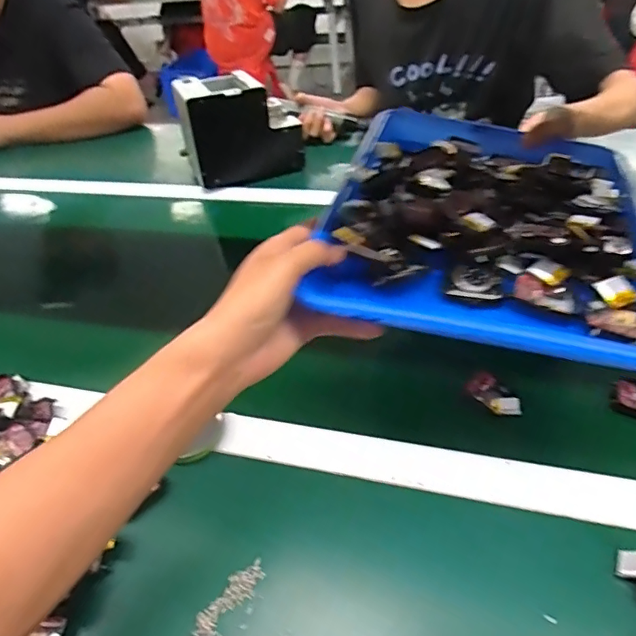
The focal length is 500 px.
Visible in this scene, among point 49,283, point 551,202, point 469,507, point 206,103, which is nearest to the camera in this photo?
point 469,507

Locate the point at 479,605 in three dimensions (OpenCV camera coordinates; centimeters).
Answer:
(10.6, 18.8, 33.0)

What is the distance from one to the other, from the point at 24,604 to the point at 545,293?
1.167 feet

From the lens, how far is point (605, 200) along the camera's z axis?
1.431 ft

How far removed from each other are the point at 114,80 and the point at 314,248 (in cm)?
98.1

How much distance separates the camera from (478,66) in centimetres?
87.8

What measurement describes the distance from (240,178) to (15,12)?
761 mm

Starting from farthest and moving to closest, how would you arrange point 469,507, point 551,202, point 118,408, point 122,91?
point 122,91 → point 551,202 → point 469,507 → point 118,408

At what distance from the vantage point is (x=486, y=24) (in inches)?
32.69

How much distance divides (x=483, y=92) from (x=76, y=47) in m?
0.858

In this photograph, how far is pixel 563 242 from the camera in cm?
37.2

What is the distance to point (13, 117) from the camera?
1.049 meters

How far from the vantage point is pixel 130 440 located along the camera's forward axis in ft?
0.918

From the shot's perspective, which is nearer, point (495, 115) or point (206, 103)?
point (206, 103)

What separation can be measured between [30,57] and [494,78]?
3.450 ft

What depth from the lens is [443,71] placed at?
0.900 m

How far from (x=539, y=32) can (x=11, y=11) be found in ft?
3.613

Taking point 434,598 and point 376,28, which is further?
point 376,28

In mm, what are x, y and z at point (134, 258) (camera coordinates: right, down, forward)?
(-629, -204, 1729)

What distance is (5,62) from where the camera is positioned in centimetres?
121.4

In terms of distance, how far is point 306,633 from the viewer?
32.6 centimetres

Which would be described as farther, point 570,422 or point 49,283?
point 49,283

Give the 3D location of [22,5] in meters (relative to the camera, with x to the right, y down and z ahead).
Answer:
(-0.655, -0.691, 1.113)
